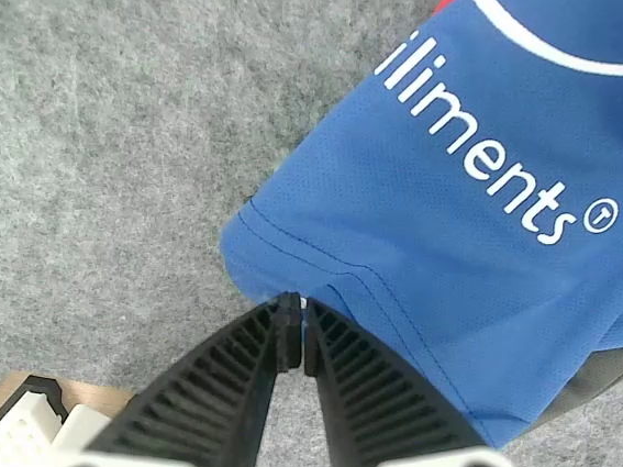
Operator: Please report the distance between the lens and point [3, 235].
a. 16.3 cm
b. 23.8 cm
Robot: b.
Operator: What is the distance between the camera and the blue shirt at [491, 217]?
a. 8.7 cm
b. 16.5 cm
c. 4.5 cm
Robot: b.
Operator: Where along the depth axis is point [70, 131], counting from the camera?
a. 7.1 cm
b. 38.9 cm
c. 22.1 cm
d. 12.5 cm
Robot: c.
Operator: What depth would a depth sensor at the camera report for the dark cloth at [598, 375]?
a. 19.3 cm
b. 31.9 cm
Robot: a.
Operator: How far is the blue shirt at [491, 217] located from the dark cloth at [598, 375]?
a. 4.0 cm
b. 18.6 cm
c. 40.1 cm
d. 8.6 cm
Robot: d.
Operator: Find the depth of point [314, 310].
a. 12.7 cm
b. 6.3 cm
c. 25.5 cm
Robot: a.
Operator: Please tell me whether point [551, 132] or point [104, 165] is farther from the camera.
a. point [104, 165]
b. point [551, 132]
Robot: a.
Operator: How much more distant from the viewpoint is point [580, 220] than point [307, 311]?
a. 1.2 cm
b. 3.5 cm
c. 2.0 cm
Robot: b.
